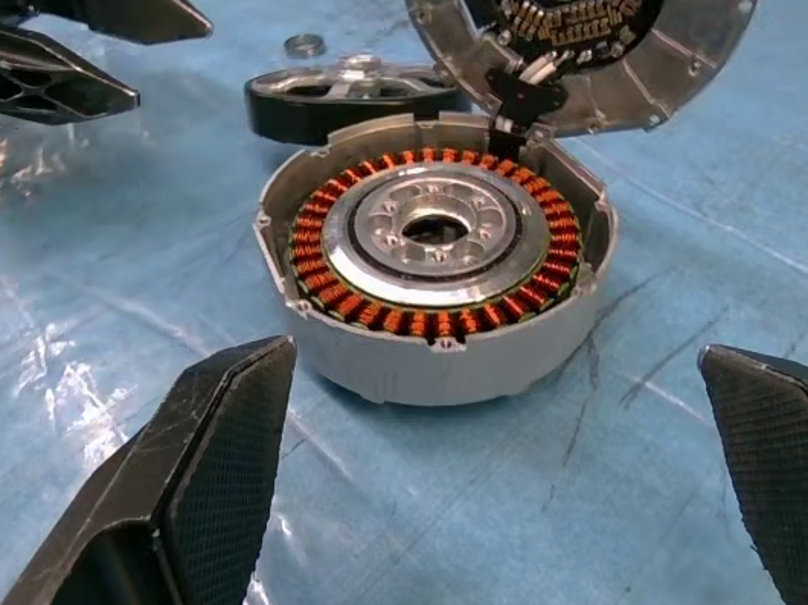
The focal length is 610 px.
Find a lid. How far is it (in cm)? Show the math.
Location: (573, 32)
Endpoints: (420, 34), (741, 34)
Span in pixels = 741 - 420 = 321 px
Actual span ≈ 8.1 cm
Distance = focal length × actual span / span in pixels = 610 × 8.1 / 321 = 15.4 cm
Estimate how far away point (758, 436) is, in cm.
8.5
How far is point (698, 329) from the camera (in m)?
0.17
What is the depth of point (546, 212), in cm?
16.5
